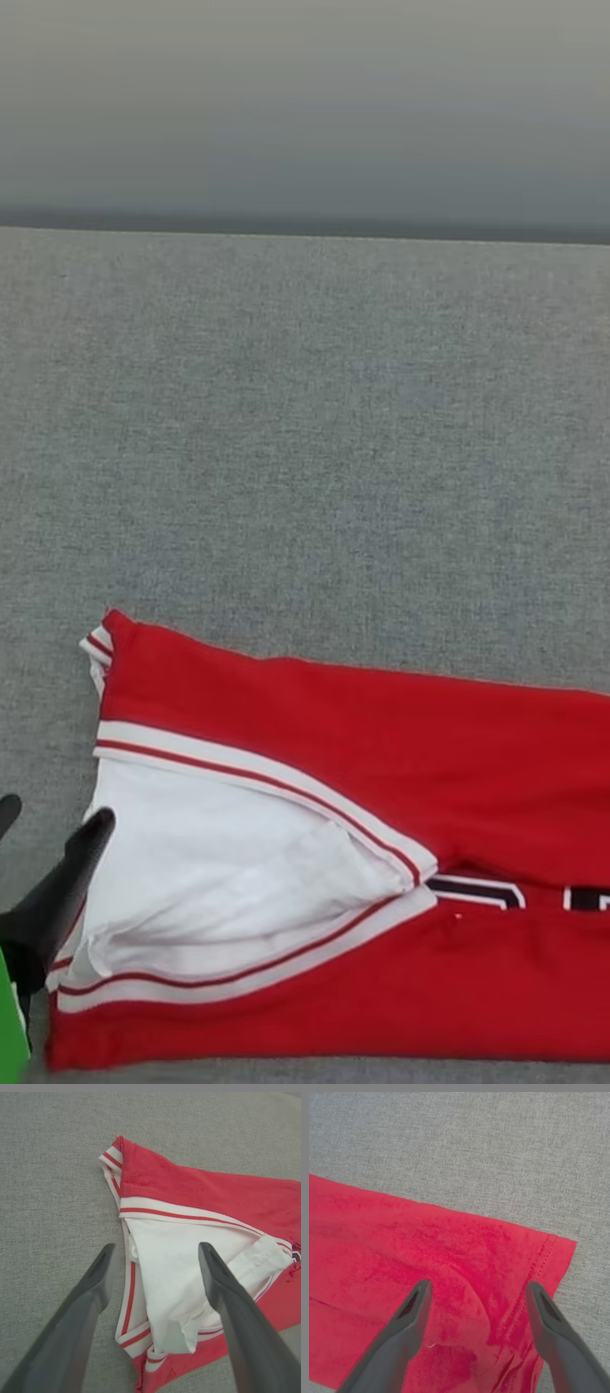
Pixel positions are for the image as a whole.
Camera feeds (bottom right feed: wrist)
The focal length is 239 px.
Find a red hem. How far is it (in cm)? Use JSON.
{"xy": [508, 1285], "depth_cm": 14.8}
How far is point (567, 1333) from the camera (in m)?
0.075
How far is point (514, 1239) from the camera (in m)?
0.150
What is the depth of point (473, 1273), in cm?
15.4
